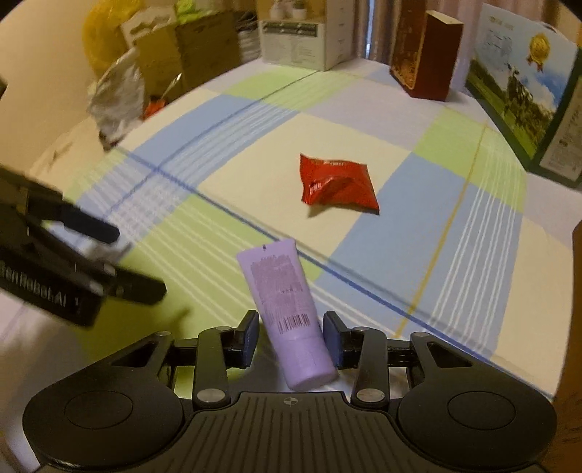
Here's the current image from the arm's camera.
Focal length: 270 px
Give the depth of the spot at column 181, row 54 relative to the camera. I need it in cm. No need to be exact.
The spot at column 181, row 54 sits about 74 cm away.
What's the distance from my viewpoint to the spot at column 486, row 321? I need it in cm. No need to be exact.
Looks like 16 cm.
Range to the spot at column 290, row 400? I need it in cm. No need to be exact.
6 cm from the camera.
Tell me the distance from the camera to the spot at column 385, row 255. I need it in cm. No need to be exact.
Roughly 19 cm.
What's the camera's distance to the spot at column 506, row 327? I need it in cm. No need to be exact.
That's 15 cm.
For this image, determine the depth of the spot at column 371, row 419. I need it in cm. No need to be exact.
Looks like 5 cm.
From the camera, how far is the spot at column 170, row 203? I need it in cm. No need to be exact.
24 cm from the camera.
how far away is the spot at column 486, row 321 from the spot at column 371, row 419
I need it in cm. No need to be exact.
Roughly 17 cm in a straight line.
